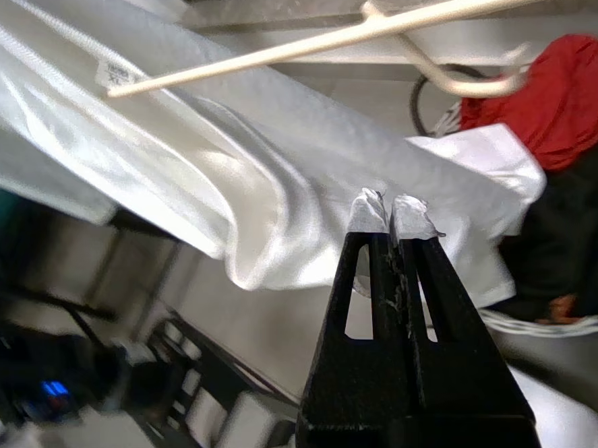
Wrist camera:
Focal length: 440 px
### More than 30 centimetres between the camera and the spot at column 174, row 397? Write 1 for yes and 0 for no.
1

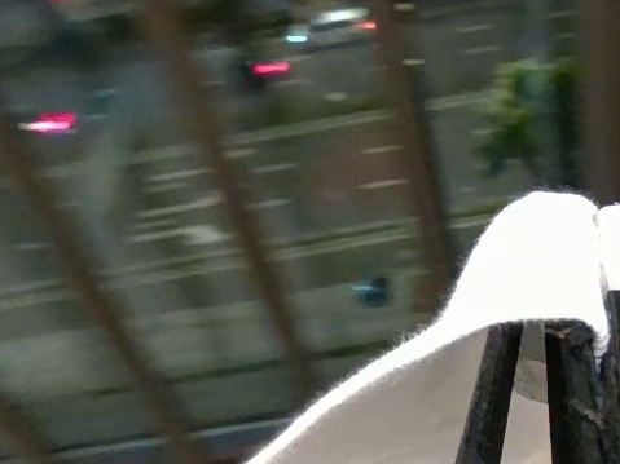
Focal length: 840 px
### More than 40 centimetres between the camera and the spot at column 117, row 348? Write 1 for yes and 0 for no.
1

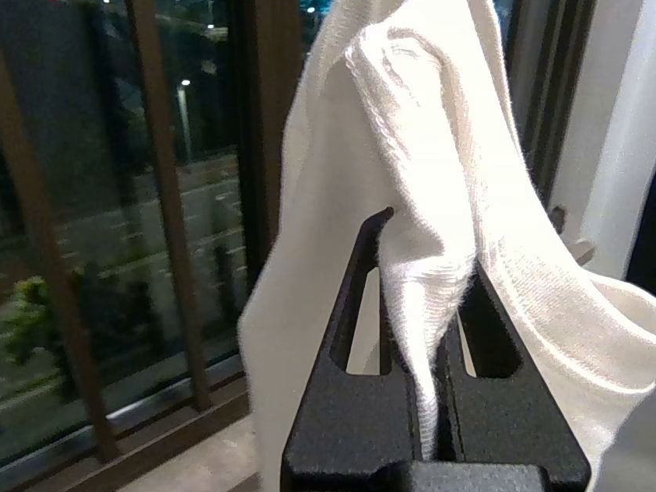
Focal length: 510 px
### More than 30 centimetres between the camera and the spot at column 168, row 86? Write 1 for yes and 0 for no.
1

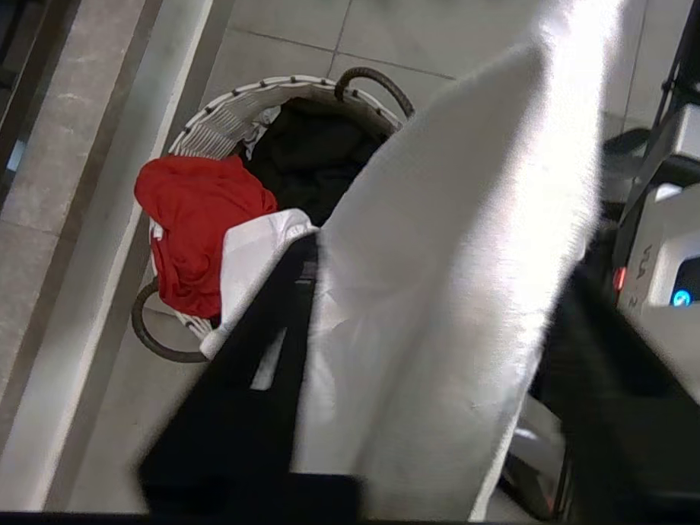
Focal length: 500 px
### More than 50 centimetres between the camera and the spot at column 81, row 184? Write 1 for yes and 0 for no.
1

